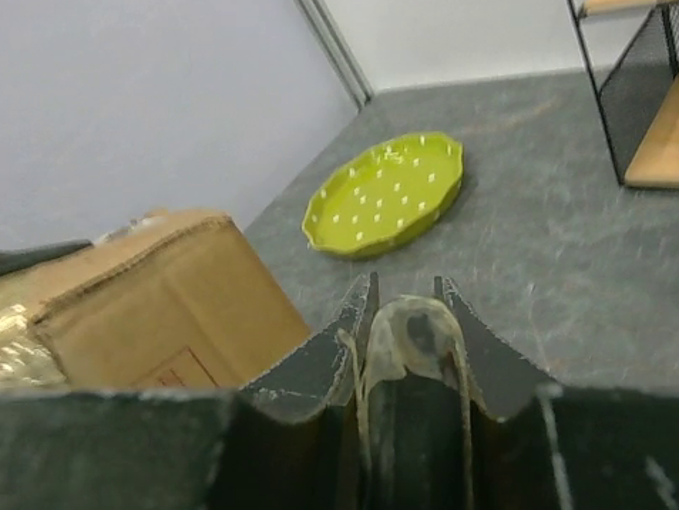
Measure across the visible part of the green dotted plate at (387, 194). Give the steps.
Actual size ≈ 19.2 cm
Edges: (312, 244), (462, 148)
Apparent size = √((462 - 312)² + (244 - 148)²) = 178 px
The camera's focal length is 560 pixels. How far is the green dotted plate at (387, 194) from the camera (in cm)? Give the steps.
Depth = focal length · actual size / apparent size = 560 · 19.2 / 178 = 60.4 cm
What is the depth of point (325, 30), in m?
0.886
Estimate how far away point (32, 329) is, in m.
0.170
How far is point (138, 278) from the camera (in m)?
0.183
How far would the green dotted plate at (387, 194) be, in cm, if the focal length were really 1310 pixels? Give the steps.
Depth = focal length · actual size / apparent size = 1310 · 19.2 / 178 = 141.3 cm
